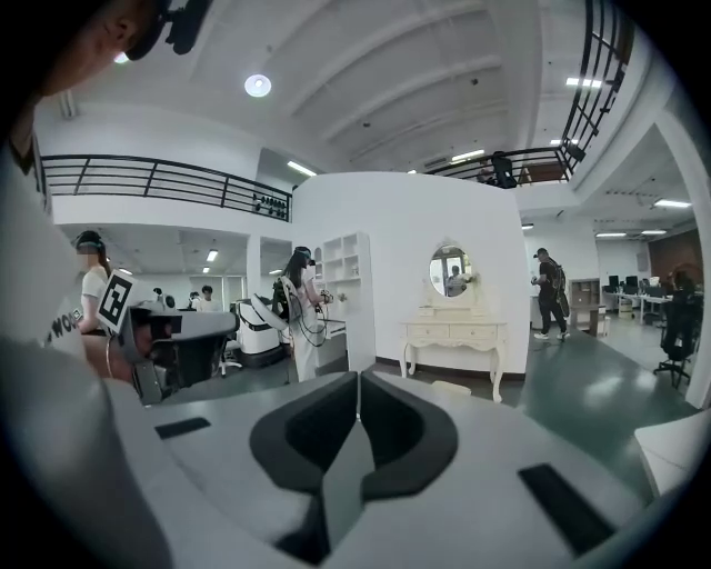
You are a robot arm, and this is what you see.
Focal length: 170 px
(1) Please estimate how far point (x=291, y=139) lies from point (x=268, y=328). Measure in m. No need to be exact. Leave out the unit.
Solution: 5.0
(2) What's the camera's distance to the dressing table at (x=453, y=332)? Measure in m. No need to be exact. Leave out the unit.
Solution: 1.4
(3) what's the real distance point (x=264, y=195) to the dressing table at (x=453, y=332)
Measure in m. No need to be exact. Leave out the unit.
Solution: 4.4
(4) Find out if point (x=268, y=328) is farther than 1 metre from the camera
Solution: yes
